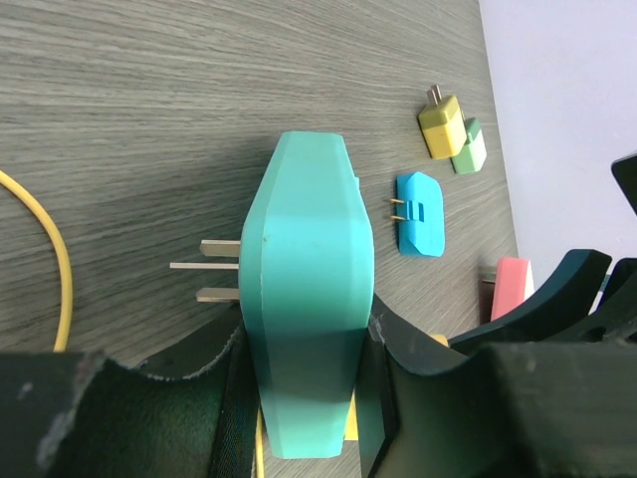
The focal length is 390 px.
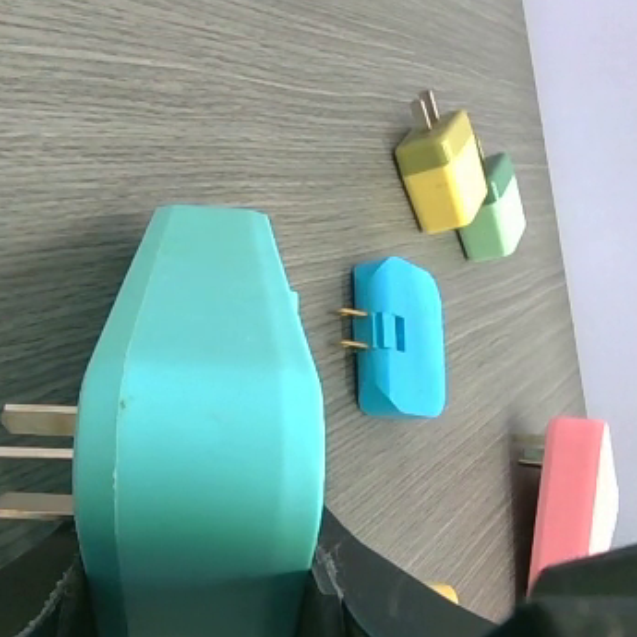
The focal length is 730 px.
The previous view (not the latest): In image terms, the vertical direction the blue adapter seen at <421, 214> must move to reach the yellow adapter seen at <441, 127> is up.
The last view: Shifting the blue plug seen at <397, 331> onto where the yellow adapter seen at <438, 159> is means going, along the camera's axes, 0.026 m right, 0.080 m up and 0.029 m forward.
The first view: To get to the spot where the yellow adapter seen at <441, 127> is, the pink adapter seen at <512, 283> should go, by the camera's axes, 0.096 m left, 0.142 m up and 0.070 m back.
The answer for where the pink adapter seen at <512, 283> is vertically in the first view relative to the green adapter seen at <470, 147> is down.
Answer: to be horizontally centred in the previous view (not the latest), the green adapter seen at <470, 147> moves left.
